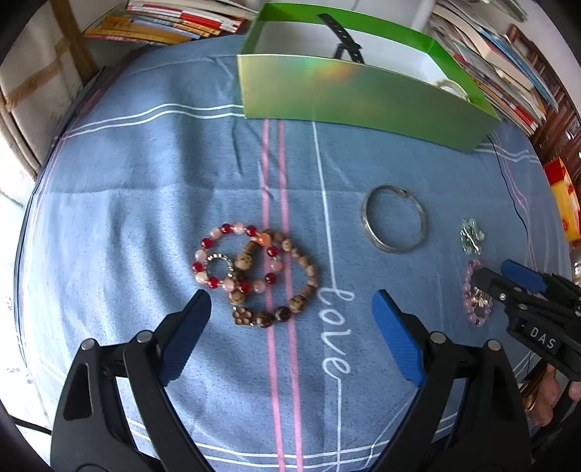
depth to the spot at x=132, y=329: 13 cm.
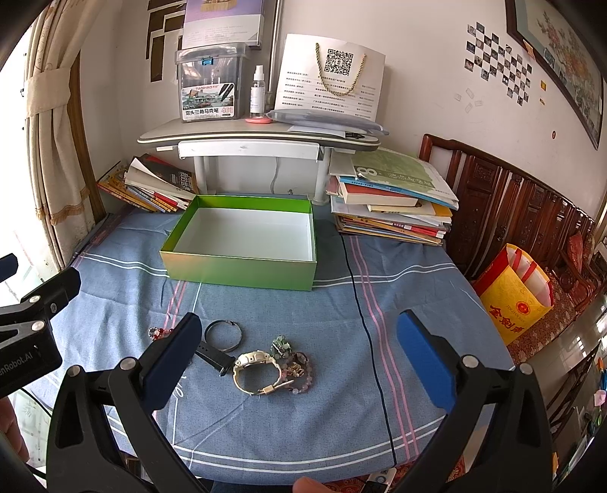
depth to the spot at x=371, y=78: 42 cm.
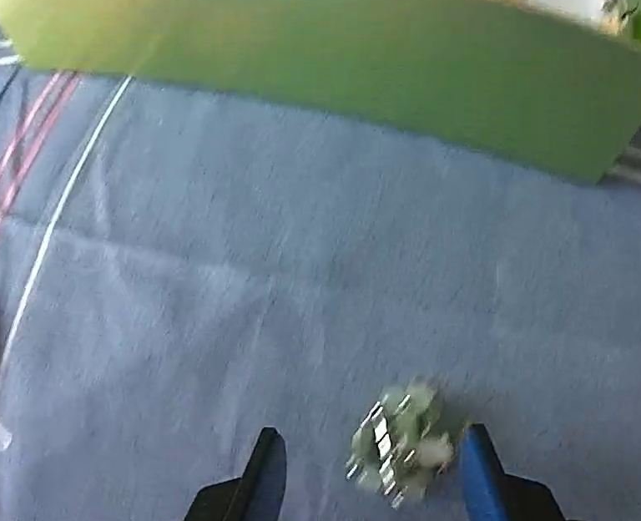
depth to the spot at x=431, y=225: 18 cm.
